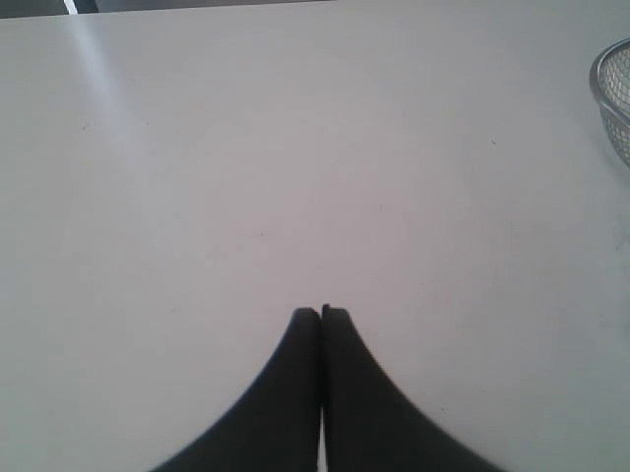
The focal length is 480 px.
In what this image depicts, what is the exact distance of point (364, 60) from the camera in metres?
0.532

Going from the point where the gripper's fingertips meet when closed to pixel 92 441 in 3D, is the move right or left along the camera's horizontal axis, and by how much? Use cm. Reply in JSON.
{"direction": "left", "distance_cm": 10.4}

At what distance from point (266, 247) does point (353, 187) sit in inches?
3.40

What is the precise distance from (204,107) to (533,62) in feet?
1.105

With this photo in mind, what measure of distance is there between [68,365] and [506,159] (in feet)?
1.073

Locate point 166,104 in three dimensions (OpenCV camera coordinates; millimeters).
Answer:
(-144, -108, 478)

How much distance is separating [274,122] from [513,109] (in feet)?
0.704

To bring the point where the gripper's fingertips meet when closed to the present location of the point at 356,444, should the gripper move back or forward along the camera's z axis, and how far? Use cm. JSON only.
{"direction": "back", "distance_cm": 5.5}

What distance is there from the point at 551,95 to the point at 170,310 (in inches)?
15.07

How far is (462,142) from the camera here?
1.313 ft

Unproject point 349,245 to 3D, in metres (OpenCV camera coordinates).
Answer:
(0.024, 0.020, 0.315)

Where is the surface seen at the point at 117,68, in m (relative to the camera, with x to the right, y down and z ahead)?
(-0.221, -0.165, 0.551)

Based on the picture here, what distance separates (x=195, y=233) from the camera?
0.331 m

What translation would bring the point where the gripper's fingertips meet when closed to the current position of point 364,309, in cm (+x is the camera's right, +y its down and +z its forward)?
(2.7, 2.2, 15.5)

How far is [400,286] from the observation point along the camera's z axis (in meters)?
0.286

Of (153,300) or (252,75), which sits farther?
(252,75)

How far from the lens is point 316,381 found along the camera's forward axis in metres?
0.086

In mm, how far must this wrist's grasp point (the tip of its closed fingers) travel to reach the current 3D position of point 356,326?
151

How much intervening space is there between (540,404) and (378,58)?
40.3cm

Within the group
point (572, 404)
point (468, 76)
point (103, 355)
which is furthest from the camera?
point (468, 76)

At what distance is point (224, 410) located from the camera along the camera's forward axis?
23.4 cm

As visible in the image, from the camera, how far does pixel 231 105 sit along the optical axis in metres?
0.471

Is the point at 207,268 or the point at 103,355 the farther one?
the point at 207,268

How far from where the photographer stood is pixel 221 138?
16.76 inches

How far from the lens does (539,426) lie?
221 millimetres

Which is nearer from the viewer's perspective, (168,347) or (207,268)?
(168,347)

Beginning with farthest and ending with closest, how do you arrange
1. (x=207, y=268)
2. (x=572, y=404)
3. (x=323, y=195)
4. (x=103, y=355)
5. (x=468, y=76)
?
(x=468, y=76), (x=323, y=195), (x=207, y=268), (x=103, y=355), (x=572, y=404)
